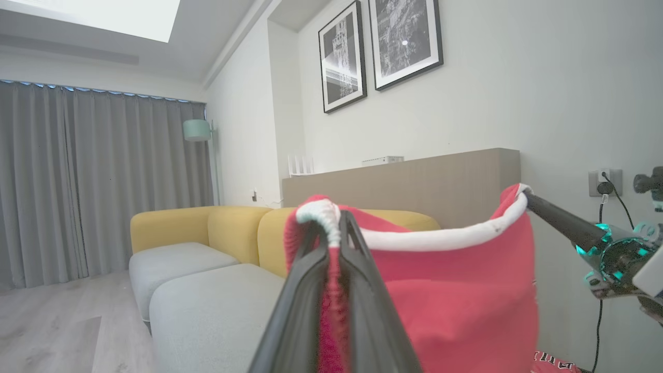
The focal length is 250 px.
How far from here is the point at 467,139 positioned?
3.847 feet

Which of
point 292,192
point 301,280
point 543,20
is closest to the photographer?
point 301,280

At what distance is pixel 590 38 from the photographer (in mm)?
823

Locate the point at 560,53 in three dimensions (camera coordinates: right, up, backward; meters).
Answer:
(0.851, 0.536, -0.891)

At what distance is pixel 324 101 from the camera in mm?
1923

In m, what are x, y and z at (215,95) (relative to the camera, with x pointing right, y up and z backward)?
(-1.461, 1.293, -3.169)

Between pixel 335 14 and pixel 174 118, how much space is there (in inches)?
102.49

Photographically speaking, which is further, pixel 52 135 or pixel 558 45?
pixel 52 135

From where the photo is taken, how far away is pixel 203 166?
3.50 m

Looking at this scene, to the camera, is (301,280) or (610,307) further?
(610,307)

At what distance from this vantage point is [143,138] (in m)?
3.05

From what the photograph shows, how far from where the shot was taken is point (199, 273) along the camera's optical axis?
134.7 centimetres

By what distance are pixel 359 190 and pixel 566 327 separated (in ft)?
3.31

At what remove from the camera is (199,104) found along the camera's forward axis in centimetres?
350.1

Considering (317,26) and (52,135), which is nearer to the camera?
(317,26)

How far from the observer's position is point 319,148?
80.59 inches

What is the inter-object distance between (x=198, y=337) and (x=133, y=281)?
1411 millimetres

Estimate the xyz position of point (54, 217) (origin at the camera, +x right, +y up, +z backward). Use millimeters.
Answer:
(-2867, -208, -2479)

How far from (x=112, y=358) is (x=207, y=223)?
1.46 metres

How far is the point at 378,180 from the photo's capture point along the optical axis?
1.24 metres

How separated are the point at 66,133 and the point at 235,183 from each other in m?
1.89

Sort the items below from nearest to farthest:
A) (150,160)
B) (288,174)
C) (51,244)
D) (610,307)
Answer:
(610,307) < (288,174) < (51,244) < (150,160)

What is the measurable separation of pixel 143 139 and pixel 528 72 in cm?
374.2
